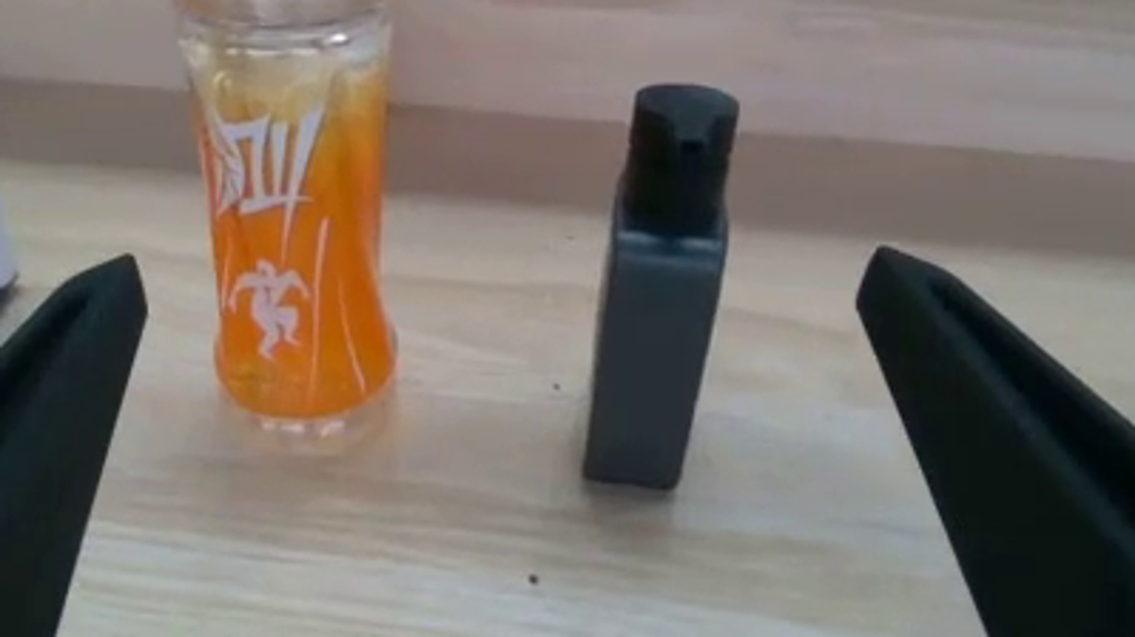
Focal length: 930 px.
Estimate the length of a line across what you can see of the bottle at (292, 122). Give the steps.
Real size ≈ 5.9 cm
Edges: (194, 124), (384, 121)
Size in the image = sqrt((384 - 194)^2 + (124 - 121)^2) = 190 px
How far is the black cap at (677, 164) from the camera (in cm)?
25.9
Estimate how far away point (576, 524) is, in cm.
34.2
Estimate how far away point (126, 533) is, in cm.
33.6
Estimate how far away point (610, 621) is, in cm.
31.0
